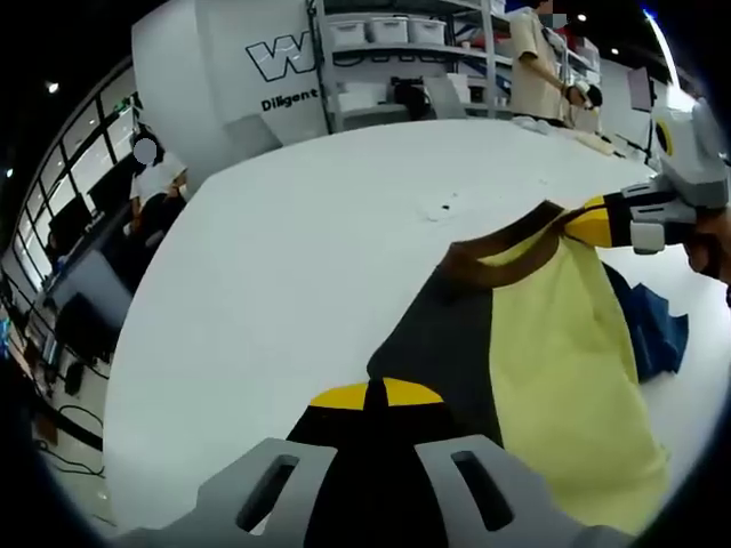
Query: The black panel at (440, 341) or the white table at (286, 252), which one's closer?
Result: the black panel
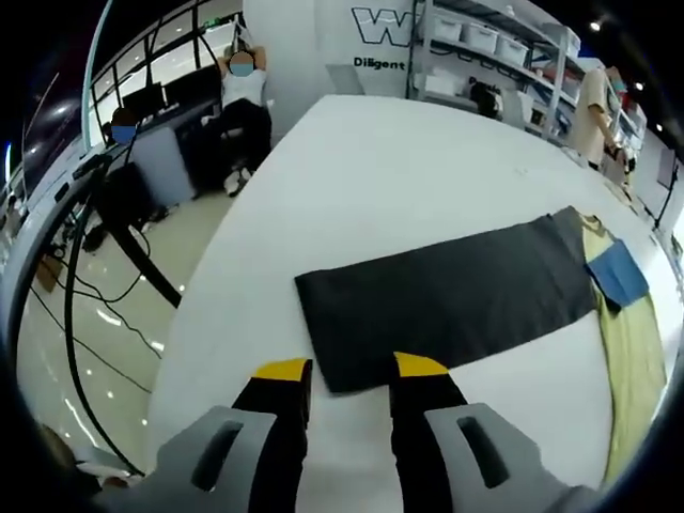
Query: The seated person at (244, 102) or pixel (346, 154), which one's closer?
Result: pixel (346, 154)
